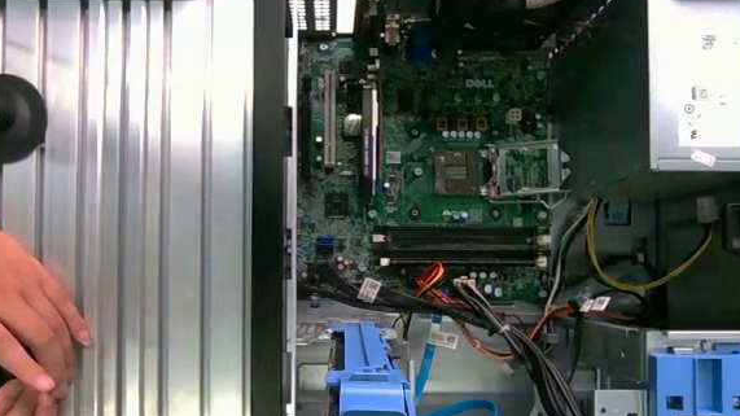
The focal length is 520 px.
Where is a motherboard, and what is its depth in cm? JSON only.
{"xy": [432, 161], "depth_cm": 47.3}
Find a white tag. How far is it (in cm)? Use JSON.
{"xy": [368, 290], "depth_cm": 39.6}
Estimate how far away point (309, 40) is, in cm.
47.5
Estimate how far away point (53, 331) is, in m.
0.448
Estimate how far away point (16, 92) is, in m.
0.480
